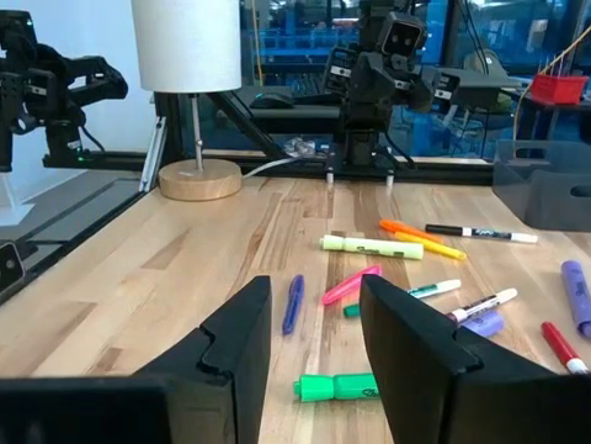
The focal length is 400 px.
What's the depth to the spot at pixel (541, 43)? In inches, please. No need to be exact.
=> ~122 in
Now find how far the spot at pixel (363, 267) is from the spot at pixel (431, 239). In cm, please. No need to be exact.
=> ~11 cm
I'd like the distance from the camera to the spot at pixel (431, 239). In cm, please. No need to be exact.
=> ~51 cm
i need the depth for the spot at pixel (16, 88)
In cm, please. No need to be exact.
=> ~63 cm
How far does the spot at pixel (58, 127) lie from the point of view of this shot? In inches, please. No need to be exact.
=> ~30 in
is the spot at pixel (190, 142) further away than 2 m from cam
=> no
